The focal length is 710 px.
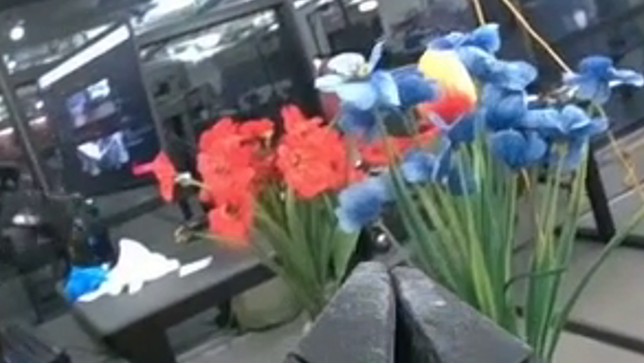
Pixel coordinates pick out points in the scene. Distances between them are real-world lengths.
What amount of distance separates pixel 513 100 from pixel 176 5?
3.629 meters

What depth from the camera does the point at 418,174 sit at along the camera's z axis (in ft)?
1.073

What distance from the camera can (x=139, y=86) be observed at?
1.370 meters

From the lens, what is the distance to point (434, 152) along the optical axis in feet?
1.078

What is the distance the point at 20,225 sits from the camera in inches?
33.21

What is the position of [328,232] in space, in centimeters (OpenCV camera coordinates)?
(0.5, 3.7, 53.1)

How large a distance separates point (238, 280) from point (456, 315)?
135.0 cm

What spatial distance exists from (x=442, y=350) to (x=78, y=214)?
87.6 centimetres

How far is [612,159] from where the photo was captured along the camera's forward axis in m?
4.427

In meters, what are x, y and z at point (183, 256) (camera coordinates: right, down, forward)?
(-0.307, 0.166, 1.598)

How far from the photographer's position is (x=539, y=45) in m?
4.629

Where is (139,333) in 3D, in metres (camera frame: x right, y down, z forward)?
(-0.333, 0.277, 1.312)

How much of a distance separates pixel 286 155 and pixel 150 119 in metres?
0.950

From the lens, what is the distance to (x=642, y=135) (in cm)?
472.8

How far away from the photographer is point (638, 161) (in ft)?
14.020

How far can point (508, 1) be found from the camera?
452.3cm
